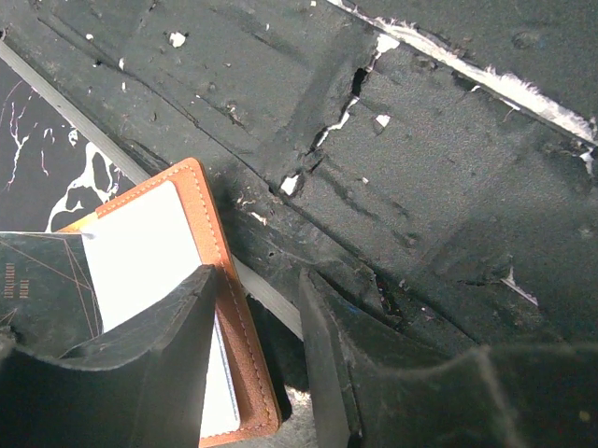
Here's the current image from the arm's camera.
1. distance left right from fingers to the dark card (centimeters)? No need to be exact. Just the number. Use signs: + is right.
-9
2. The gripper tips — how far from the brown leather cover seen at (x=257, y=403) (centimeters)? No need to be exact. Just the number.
4
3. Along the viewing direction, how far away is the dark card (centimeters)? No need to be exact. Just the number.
17
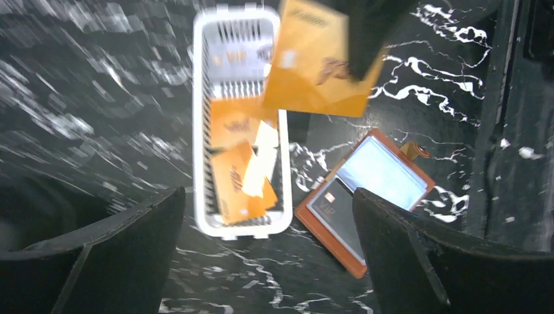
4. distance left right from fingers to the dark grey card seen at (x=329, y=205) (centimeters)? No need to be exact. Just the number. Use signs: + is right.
+6
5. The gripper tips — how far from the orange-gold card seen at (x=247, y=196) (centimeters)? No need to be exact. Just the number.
16
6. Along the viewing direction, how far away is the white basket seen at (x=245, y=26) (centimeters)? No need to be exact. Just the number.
31
